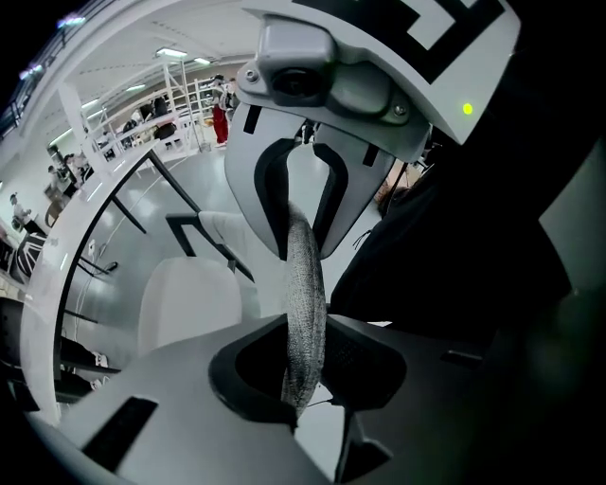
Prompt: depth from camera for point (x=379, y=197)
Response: 142 cm

